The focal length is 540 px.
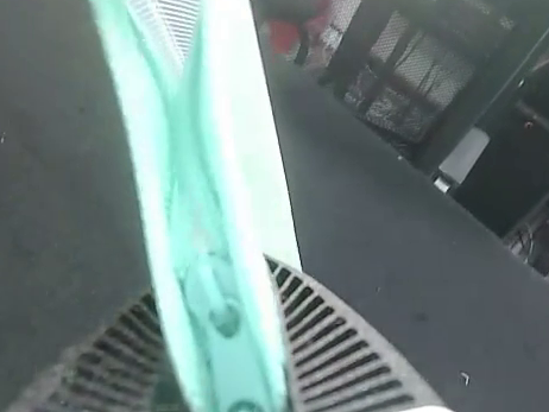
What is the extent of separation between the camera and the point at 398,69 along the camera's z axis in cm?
66.5

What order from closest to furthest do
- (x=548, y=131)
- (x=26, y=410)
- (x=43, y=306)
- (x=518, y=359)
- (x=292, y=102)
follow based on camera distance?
(x=26, y=410)
(x=43, y=306)
(x=518, y=359)
(x=292, y=102)
(x=548, y=131)

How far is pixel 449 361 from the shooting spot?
0.374 metres

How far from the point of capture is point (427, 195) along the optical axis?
0.494 meters

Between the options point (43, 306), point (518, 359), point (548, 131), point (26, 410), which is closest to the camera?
point (26, 410)

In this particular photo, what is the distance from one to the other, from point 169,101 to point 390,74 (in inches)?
24.16

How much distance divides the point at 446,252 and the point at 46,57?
0.367 metres

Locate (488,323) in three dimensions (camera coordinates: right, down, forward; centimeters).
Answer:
(16.2, 8.9, 41.3)

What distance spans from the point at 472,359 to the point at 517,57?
1.083 ft

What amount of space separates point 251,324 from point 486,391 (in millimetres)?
327

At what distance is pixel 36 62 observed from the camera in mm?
429

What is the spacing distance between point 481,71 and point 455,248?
23.6 centimetres

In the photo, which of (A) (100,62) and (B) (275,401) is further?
(A) (100,62)

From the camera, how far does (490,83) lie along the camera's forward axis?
1.937 ft

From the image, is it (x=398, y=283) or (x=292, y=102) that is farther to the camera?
(x=292, y=102)

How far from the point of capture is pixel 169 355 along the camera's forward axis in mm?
95

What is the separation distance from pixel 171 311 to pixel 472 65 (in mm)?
577

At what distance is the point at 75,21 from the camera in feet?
1.595

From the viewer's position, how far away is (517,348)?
0.405 m

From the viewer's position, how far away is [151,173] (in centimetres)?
9.9

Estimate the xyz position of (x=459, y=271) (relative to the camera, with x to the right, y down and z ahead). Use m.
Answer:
(0.150, 0.053, 0.440)

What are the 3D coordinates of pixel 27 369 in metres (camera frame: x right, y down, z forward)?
(-0.124, 0.082, 0.273)
